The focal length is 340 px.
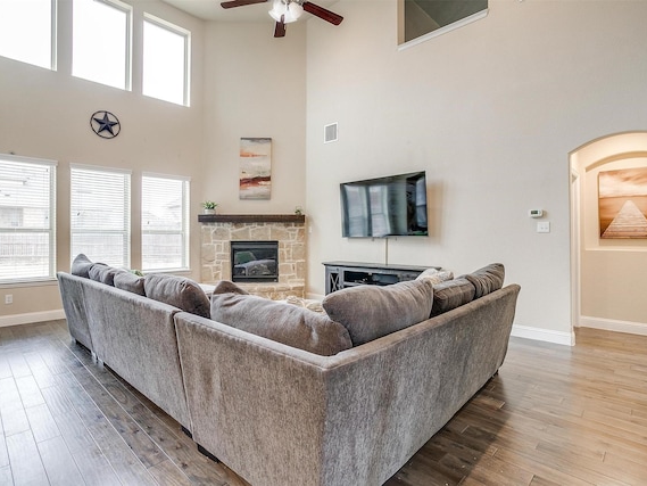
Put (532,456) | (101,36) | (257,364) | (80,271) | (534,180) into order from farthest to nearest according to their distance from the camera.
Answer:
(101,36), (534,180), (80,271), (532,456), (257,364)

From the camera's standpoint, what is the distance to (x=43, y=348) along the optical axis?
3351 millimetres

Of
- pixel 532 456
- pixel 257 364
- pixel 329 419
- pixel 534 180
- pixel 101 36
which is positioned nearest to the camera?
pixel 329 419

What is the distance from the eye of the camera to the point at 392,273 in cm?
465

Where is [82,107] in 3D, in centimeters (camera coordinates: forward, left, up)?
(486, 343, 192)

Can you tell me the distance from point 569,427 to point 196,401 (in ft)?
7.03

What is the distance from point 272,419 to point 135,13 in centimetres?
654

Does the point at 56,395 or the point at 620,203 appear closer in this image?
the point at 56,395

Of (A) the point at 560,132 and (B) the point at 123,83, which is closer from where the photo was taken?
(A) the point at 560,132

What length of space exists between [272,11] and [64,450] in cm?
424

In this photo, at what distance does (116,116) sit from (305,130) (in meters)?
3.05

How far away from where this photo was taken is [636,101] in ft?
10.7

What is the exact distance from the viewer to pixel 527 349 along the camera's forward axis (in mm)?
3477

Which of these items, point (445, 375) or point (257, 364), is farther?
point (445, 375)

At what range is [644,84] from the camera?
3.23 m

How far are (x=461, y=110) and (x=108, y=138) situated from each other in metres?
5.02

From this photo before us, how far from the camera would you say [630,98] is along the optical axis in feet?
10.8

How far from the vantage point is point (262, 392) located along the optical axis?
127cm

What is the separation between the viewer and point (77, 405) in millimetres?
2244

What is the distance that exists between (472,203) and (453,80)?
1.64 m

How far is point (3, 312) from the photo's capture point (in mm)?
4242

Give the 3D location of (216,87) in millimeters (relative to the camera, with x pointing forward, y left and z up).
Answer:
(6244, 1950, 2840)

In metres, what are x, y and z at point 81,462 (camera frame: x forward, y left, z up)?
(1.68, 1.19, -1.08)
